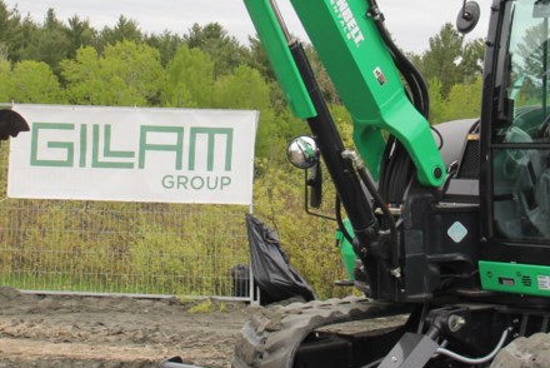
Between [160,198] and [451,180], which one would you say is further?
[160,198]

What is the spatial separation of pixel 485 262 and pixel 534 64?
1094 mm

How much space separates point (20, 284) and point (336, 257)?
3129mm

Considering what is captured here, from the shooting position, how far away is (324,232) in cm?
1111

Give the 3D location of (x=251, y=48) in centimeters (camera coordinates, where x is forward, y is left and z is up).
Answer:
(3586, 72, 421)

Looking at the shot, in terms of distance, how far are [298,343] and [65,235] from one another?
5500 millimetres

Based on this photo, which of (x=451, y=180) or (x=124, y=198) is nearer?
(x=451, y=180)

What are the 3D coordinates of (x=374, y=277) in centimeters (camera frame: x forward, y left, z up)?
(628, -53, -50)

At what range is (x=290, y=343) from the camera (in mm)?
6344

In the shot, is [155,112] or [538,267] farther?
[155,112]

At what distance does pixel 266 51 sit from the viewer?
6038 millimetres

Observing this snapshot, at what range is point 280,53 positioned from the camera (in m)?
5.87

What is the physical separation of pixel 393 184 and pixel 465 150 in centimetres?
65

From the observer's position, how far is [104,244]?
11329mm

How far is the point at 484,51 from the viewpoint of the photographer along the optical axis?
6.37m

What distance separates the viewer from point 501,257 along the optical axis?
620 centimetres

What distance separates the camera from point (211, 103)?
26.3 metres

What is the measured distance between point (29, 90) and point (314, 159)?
22409 millimetres

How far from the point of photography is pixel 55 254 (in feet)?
37.5

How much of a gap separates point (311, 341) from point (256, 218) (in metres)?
4.43

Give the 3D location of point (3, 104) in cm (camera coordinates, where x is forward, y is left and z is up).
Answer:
(1223, 288, 84)
